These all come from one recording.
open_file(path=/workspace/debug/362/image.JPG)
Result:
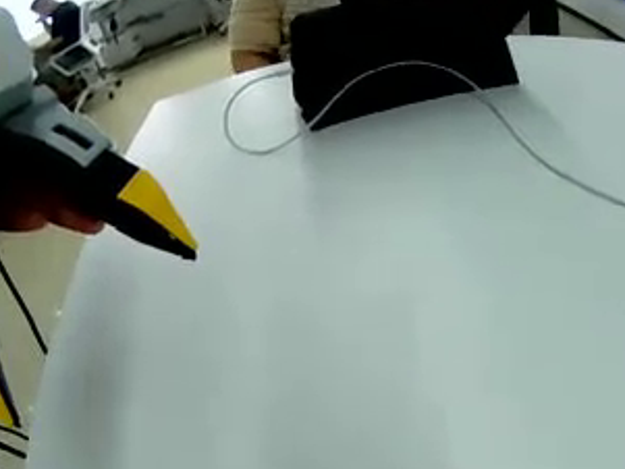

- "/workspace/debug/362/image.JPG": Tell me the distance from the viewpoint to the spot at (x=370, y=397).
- approx. 8.0 inches
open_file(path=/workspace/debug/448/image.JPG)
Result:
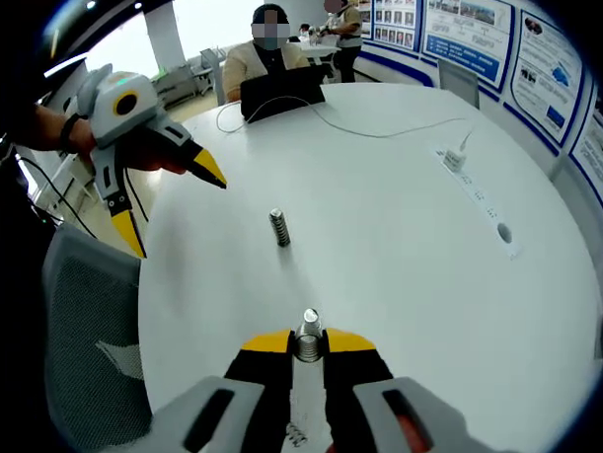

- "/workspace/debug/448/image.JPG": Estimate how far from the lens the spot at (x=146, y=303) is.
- approx. 8.6 inches
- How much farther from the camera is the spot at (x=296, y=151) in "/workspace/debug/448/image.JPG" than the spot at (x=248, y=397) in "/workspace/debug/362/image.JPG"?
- 6.0 inches
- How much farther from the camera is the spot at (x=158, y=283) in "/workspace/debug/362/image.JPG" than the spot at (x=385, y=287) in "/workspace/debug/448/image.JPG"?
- 3.6 inches
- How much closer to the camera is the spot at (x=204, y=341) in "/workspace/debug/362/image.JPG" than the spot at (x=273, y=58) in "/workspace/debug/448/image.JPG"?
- 20.7 inches
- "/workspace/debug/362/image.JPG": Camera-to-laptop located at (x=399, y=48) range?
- approx. 14.9 inches
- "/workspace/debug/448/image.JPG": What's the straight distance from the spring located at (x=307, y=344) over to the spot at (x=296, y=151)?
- approx. 13.4 inches
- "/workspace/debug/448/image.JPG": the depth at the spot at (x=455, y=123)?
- approx. 17.3 inches
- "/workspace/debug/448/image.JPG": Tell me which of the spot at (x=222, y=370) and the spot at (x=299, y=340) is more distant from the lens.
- the spot at (x=222, y=370)
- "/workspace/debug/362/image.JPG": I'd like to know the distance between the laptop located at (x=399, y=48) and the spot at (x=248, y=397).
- approx. 12.7 inches
